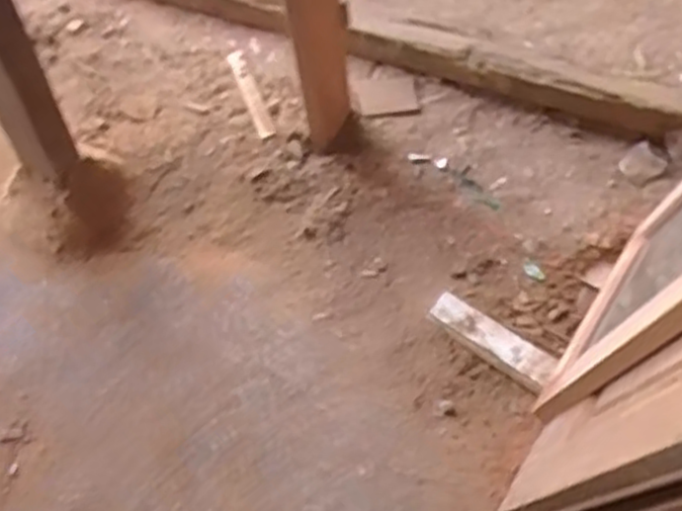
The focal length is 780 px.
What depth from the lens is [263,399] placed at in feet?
4.922

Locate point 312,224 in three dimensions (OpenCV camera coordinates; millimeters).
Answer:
(-61, -65, 1679)

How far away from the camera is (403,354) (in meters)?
1.541

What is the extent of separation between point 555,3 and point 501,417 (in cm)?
116.5

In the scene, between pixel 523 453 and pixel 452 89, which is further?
pixel 452 89

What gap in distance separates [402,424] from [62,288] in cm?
76.9

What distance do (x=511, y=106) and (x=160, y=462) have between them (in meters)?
1.122

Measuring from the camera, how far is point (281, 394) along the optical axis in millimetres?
1506

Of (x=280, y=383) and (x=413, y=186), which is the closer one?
(x=280, y=383)

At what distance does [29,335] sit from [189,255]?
36.2 cm

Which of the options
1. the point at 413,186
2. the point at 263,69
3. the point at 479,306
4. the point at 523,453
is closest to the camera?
the point at 523,453

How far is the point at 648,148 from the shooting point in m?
1.724

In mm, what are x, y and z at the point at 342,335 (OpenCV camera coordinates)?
(3, 162, 1560)

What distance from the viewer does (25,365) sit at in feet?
5.023

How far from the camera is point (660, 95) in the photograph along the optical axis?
5.527 feet

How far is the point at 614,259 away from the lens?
158.2 cm

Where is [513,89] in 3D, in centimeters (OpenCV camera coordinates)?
(40.1, -38.5, 181.6)

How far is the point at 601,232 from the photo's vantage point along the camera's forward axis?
160.6 centimetres

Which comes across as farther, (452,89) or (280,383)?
(452,89)

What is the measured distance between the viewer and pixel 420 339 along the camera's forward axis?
5.078 ft

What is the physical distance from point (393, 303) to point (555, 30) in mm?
886

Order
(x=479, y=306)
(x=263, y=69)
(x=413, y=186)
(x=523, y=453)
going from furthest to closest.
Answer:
(x=263, y=69) > (x=413, y=186) > (x=479, y=306) > (x=523, y=453)

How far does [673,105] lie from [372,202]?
0.672 metres
